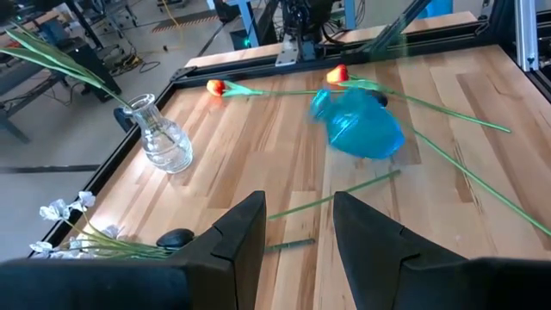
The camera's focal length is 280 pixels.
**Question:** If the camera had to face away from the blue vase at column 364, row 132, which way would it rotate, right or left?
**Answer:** left

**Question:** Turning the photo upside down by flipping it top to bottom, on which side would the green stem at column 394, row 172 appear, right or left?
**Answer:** right

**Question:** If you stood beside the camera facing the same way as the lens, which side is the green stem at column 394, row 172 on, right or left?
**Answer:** right

